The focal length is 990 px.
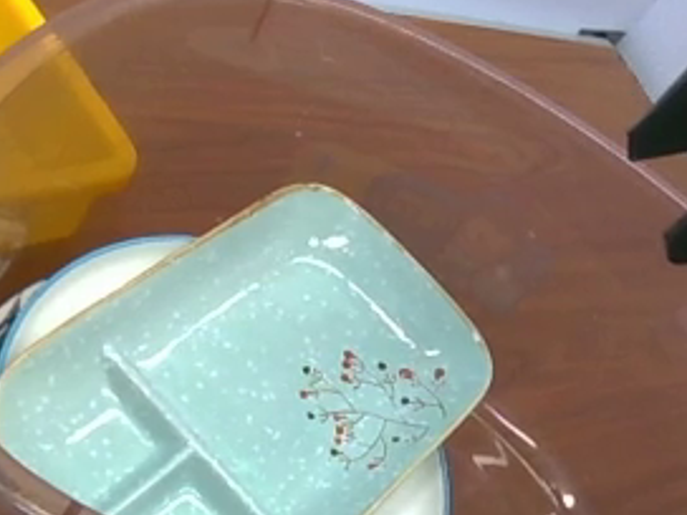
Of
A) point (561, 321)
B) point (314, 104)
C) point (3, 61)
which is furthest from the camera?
point (561, 321)

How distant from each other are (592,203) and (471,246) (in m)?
0.065

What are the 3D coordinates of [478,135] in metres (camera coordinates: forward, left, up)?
(0.503, -0.064, 0.058)

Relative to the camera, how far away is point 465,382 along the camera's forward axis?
1.490ft

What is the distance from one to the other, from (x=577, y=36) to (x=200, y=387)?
720mm

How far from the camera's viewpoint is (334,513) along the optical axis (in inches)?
15.48

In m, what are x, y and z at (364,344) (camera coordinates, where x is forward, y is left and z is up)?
(0.459, -0.009, -0.041)

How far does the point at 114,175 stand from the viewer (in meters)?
0.469

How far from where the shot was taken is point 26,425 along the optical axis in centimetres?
35.3

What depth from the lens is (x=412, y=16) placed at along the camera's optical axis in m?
0.877

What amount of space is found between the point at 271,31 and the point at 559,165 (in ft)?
0.514

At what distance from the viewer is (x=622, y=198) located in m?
0.504

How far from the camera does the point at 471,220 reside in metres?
0.531

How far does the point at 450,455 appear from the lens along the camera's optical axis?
1.772 feet

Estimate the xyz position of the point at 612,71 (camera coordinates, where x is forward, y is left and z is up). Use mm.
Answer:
(965, -243, 167)

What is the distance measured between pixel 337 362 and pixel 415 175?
0.120m

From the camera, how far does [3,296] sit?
440 millimetres

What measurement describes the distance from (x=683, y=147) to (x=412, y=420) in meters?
0.159

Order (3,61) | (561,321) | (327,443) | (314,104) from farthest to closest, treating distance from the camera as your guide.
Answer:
(561,321) → (314,104) → (327,443) → (3,61)

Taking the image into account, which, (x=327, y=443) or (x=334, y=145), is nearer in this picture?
(x=327, y=443)

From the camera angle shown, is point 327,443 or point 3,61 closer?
point 3,61

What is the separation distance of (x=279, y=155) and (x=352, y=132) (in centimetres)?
3.8

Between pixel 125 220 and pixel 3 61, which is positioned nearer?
pixel 3 61
